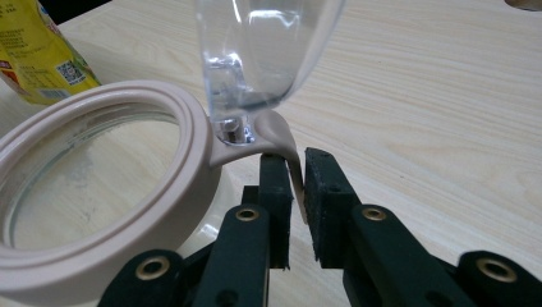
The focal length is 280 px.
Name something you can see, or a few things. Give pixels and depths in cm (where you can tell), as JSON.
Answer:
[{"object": "yellow pouch", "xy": [38, 58], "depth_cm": 22.0}, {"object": "clear lid", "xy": [269, 51]}]

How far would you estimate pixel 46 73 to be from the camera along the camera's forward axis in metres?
0.232

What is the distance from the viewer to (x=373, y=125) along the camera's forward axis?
8.23 inches

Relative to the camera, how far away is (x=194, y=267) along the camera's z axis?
63 millimetres

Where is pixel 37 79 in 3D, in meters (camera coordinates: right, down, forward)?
(-0.202, -0.064, 0.239)

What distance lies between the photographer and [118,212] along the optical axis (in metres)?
0.184

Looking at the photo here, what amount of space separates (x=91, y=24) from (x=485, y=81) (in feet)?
1.609

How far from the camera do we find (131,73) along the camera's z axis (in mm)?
300

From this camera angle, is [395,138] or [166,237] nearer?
[166,237]

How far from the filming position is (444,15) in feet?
0.996

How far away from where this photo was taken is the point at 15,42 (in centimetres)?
21.2

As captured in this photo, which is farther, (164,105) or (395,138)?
(395,138)

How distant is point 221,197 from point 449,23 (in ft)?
0.977

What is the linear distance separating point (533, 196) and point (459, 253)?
0.062m

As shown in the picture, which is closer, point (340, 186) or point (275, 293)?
point (340, 186)

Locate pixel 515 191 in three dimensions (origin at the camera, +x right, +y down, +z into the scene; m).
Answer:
(0.144, 0.022, 0.162)

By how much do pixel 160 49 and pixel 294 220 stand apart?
27.2cm

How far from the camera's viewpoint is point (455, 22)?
11.49 inches
